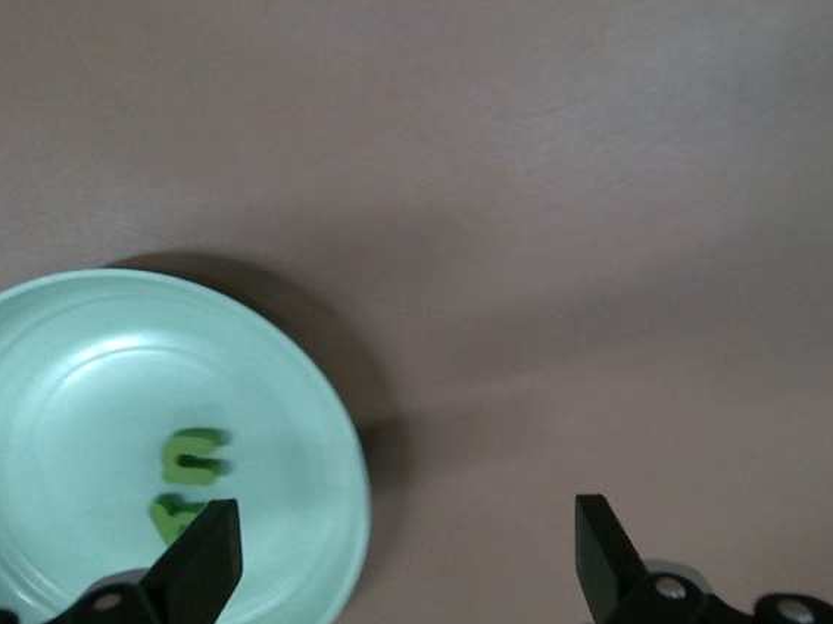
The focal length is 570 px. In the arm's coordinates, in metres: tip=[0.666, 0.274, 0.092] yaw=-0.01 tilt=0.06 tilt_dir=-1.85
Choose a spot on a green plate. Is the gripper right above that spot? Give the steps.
Green plate: pixel (99, 361)
Spot straight below the gripper: (424, 391)
Error right in the picture ≈ -0.143 m
Error up in the picture ≈ 0.019 m
Picture right, in the arm's axes = (cos(yaw), sin(yaw)) = (cos(-0.01), sin(-0.01)) = (1.000, -0.010)
Picture up, in the arm's axes = (-sin(yaw), cos(yaw)) = (0.010, 1.000)
Move = error right × picture right + error up × picture up = -0.143 × (1.000, -0.010) + 0.019 × (0.010, 1.000) = (-0.143, 0.020) m
Goal = tip + move = (0.666, 0.274) + (-0.143, 0.020) = (0.523, 0.294) m
Distance to move = √((-0.143)² + 0.020²) = 0.144 m
Lined up (within 0.02 m)? 0.144 ≥ 0.02, so no
